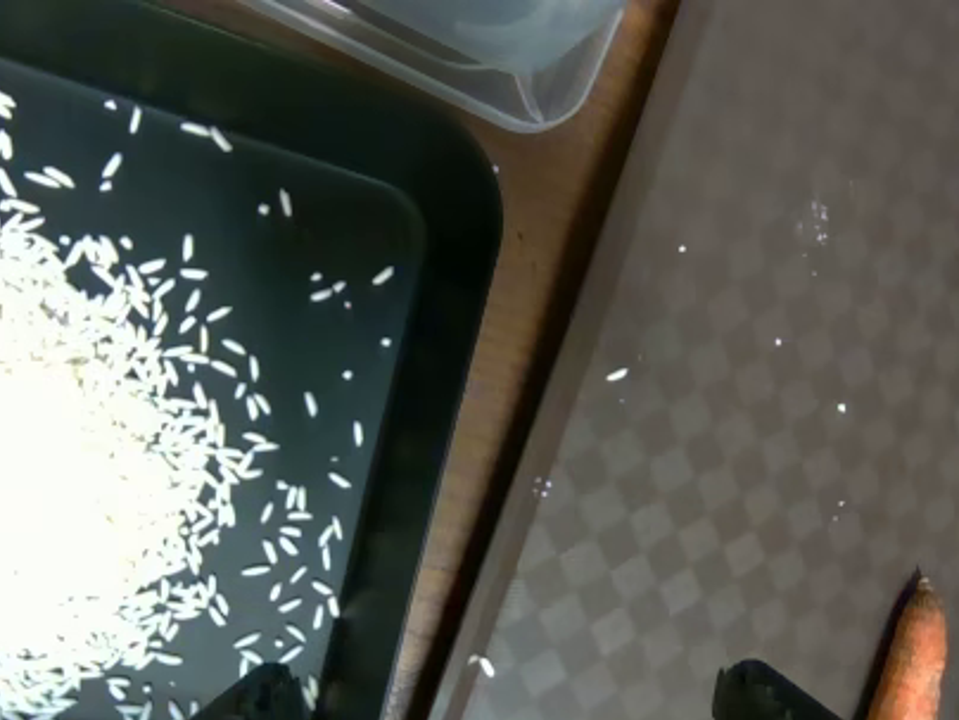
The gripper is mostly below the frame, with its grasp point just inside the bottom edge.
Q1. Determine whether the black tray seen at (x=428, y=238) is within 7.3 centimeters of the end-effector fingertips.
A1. no

